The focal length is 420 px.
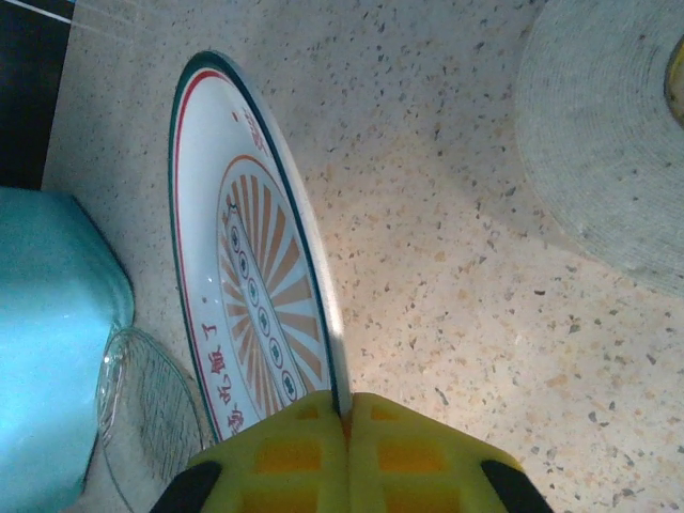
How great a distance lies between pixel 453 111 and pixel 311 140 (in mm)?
74

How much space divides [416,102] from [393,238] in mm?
57

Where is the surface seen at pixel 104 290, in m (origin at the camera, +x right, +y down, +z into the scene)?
(-0.179, 0.022, 0.310)

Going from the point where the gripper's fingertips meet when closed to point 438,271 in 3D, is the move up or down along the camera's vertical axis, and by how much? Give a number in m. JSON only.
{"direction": "up", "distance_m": 0.030}

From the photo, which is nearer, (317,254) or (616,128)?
(317,254)

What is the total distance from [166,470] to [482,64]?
1.100ft

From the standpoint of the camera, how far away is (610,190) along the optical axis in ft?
0.41

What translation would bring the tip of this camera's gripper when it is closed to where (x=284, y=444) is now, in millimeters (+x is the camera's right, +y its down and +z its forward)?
(-11, -3, -22)

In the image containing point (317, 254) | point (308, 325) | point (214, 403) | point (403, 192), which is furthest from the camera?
point (214, 403)

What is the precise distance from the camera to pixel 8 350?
264mm

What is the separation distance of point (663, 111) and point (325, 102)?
0.438 ft

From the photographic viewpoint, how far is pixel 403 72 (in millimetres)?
173

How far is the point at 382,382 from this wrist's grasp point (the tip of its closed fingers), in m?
0.10

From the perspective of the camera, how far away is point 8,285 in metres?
0.27

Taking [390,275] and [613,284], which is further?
[390,275]

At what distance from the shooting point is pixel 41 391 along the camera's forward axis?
30.0 centimetres

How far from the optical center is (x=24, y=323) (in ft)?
0.88

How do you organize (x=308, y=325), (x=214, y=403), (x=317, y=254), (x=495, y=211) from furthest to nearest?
1. (x=214, y=403)
2. (x=495, y=211)
3. (x=308, y=325)
4. (x=317, y=254)

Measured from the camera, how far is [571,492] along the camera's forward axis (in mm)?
142

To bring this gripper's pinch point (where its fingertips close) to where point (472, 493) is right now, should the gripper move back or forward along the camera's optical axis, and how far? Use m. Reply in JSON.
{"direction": "back", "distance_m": 0.038}

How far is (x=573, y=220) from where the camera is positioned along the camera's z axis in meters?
0.13

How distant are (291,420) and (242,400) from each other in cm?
13.5

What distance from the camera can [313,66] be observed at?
203 mm

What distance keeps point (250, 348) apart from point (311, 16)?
0.528ft

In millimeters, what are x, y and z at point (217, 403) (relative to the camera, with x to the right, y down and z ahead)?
(-64, 73, 213)

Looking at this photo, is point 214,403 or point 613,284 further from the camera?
point 214,403

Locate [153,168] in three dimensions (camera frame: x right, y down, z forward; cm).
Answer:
(-13.8, -6.7, 30.2)
